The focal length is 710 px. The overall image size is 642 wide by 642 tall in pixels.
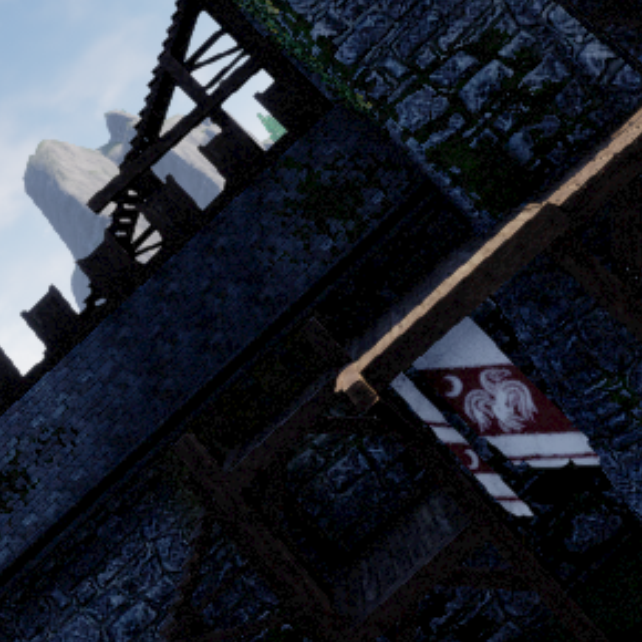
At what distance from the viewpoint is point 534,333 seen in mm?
13292

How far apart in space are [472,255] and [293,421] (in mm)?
4123

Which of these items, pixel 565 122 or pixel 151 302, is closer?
pixel 565 122

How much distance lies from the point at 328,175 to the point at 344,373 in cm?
536

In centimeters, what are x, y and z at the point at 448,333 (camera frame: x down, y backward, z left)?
(7, -1134, -180)

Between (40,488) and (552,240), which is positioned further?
(40,488)

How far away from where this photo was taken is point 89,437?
52.6 feet

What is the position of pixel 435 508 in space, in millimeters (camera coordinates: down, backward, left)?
(3324, -14997, -1965)

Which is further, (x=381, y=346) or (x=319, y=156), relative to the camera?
(x=319, y=156)

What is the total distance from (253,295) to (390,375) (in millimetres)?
5548

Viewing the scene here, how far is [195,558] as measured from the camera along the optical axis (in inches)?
522

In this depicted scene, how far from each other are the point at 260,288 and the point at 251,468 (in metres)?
4.30

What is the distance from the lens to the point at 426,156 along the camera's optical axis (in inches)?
543

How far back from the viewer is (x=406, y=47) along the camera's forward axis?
43.7 feet

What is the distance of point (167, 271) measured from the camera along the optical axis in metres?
15.8

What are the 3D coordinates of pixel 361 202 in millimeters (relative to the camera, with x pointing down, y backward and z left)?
(-2650, -15705, -833)

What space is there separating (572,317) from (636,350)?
3.30 ft

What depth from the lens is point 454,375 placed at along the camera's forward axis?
37.3 feet

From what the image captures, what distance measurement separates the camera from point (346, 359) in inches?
505

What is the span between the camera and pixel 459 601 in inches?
659

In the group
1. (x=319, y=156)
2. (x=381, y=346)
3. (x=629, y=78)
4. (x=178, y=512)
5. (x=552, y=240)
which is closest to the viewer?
(x=552, y=240)

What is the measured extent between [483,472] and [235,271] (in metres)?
6.88

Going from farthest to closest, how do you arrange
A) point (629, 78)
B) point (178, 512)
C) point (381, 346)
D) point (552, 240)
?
point (178, 512), point (629, 78), point (381, 346), point (552, 240)
